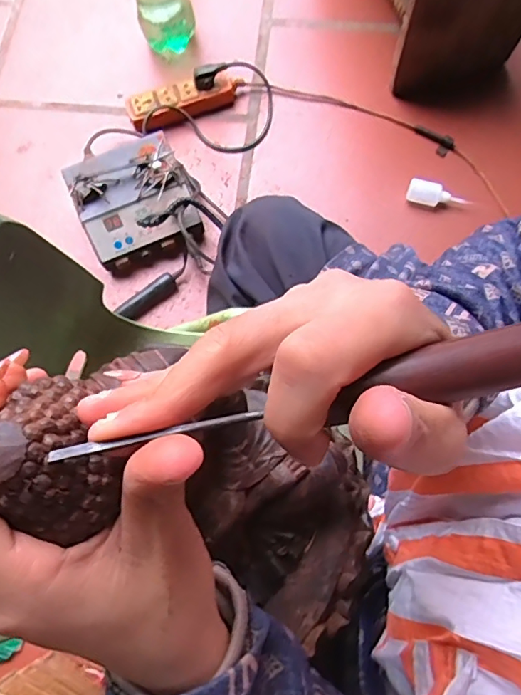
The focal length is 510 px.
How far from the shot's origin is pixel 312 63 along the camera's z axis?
0.947 m

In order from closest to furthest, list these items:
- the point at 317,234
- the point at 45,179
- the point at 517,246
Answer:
the point at 517,246 < the point at 317,234 < the point at 45,179

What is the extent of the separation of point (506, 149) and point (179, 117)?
616 millimetres

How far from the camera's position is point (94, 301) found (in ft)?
1.510

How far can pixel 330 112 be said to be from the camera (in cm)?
88.2

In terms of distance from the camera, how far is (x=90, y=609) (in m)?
0.156

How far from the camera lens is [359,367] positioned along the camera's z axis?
136 millimetres

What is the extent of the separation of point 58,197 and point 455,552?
32.79 inches

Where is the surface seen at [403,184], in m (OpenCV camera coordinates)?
(0.238, -0.271, 0.851)

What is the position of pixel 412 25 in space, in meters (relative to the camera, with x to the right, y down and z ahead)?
(0.223, -0.471, 0.747)

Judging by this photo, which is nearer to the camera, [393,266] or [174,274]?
[393,266]

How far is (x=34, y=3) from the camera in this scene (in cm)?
97.7

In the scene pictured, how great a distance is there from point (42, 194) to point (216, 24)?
45.0 cm

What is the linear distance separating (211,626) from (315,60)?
998 mm

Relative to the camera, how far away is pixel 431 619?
9.92 inches

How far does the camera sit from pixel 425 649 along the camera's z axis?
251 mm

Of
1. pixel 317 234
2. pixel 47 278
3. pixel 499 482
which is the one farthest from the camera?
pixel 317 234

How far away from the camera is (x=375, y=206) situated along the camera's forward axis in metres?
0.837

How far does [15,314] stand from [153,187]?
0.458m

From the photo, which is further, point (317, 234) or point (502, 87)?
point (502, 87)

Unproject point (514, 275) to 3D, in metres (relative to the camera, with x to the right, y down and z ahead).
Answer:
(0.148, -0.042, 0.297)

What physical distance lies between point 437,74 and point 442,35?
0.064 m

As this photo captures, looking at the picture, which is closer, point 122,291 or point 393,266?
point 393,266
